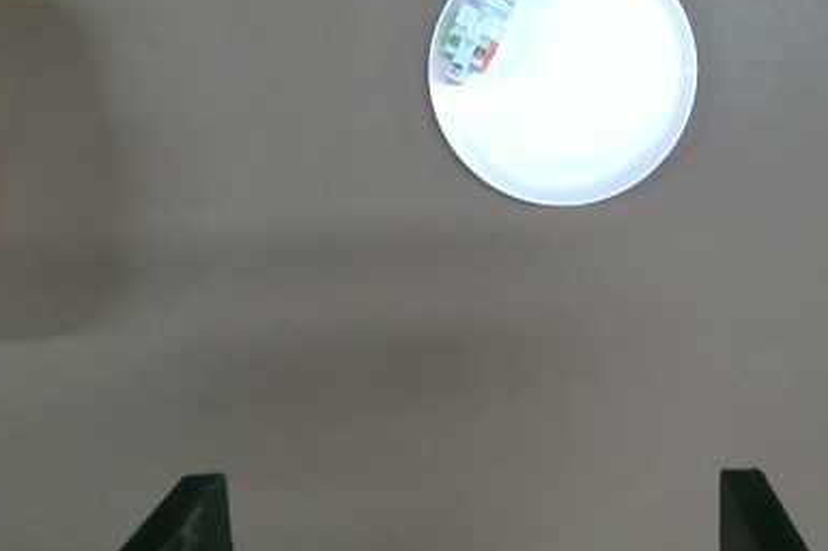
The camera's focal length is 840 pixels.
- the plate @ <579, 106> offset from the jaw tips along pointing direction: 43.5 centimetres
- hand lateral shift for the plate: Right: 5.0 centimetres
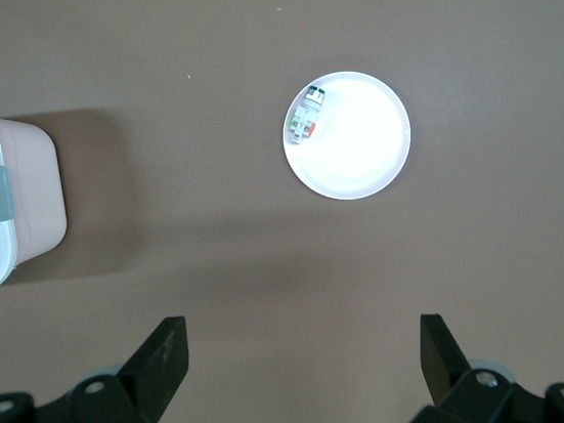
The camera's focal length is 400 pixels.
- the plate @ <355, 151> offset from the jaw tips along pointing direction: 43.4 centimetres
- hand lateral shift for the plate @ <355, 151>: Right: 5.3 centimetres
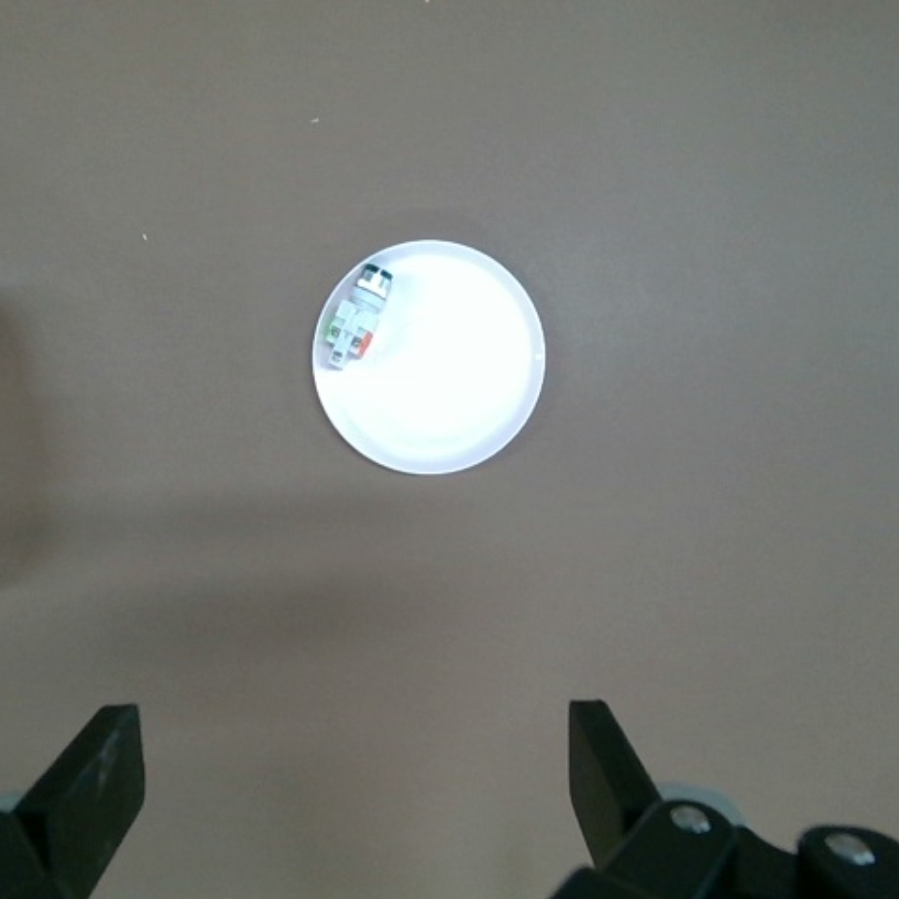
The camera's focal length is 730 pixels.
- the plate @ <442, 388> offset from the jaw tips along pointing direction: 43.8 centimetres
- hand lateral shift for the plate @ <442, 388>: Right: 4.7 centimetres
